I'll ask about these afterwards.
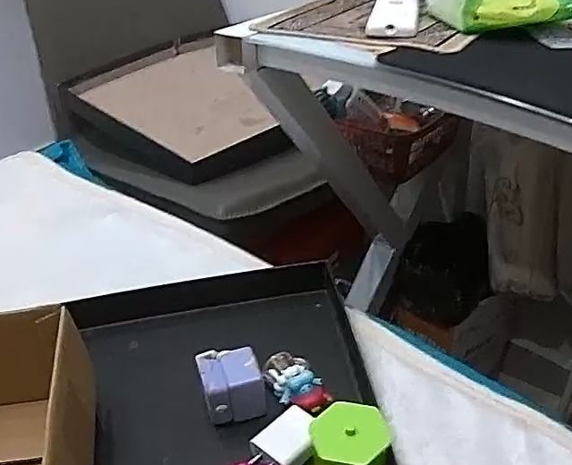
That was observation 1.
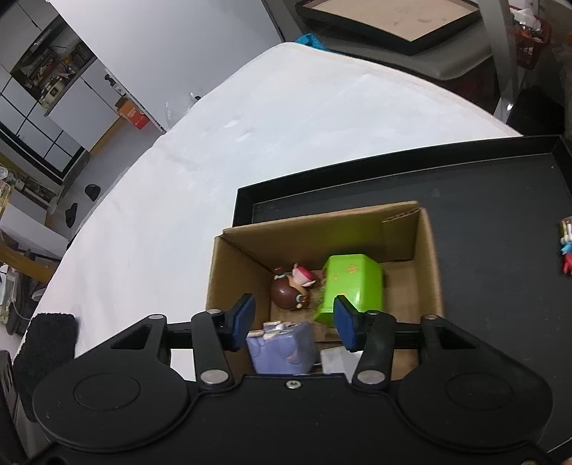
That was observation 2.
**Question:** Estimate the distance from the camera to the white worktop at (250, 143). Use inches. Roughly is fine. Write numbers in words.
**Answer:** Fifteen inches

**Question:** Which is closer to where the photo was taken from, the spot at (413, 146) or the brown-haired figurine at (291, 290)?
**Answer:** The brown-haired figurine at (291, 290)

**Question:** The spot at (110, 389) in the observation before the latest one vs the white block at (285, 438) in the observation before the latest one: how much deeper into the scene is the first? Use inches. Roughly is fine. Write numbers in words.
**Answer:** Three inches

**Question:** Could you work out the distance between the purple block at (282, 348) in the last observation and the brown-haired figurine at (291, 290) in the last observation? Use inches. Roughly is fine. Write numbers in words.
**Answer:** Two inches

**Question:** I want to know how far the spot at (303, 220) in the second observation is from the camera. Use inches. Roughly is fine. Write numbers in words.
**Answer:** Seven inches

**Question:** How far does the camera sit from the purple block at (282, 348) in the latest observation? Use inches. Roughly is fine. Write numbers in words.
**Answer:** Seven inches

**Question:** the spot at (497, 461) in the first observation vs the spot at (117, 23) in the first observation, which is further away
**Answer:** The spot at (117, 23) in the first observation

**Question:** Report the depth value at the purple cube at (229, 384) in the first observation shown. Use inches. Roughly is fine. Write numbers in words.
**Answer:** Eighteen inches

